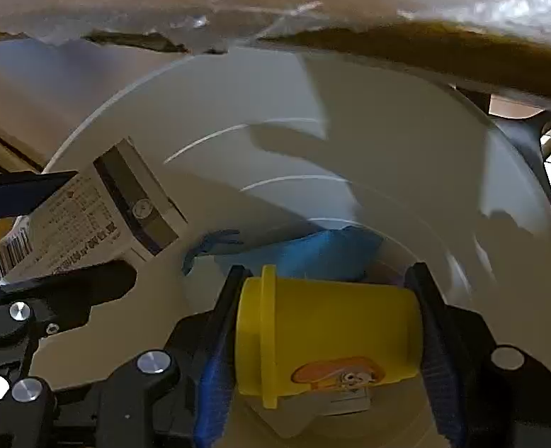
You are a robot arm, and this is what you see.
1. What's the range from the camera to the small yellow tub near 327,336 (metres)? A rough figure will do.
approx. 0.09m
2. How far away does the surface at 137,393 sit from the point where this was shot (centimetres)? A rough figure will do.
approx. 7cm
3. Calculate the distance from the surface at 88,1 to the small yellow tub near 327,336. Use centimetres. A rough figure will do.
approx. 9cm
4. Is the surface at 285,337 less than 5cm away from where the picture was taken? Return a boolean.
false
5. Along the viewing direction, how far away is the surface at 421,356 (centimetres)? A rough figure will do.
approx. 9cm
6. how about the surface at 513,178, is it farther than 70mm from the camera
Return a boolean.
true
